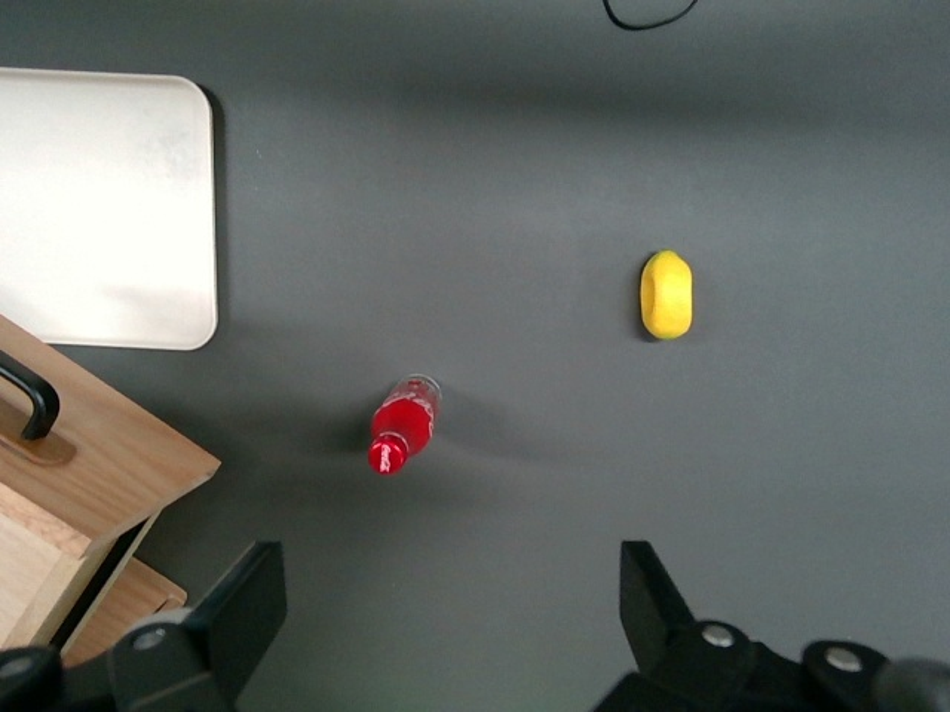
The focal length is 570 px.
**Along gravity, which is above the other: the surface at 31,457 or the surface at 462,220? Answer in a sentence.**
The surface at 31,457 is higher.

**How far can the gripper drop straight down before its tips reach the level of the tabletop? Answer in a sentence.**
The tips are 45.0 cm up.

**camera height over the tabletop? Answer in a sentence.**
It's 59.4 cm up.

